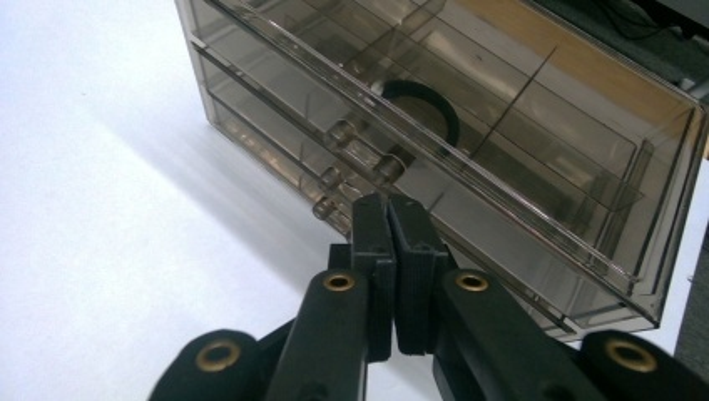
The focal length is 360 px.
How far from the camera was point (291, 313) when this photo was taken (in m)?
0.198

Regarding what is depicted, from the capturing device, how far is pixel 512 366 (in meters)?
0.051

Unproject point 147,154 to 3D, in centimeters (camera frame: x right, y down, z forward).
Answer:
(-13.0, -2.9, 22.8)

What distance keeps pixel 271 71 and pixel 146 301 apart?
0.442 feet

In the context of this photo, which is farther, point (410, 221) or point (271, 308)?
point (271, 308)

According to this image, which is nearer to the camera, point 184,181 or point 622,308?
point 622,308

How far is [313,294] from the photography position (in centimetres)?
6.8

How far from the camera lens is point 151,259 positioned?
0.199 m

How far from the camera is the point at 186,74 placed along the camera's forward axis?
0.262 metres

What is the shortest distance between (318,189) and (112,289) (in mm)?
120

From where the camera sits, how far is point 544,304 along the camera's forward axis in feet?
0.464

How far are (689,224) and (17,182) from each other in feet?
1.494

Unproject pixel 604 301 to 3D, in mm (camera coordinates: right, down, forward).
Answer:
(81, 33, 117)

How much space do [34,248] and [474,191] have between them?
22.4cm

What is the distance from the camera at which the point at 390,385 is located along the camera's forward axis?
0.621ft

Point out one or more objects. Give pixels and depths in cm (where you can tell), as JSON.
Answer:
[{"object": "dark ring", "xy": [417, 106]}, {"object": "knobs", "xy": [385, 167], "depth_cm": 15.5}]

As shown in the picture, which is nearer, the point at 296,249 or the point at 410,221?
the point at 410,221

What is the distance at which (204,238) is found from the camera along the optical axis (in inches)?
8.24
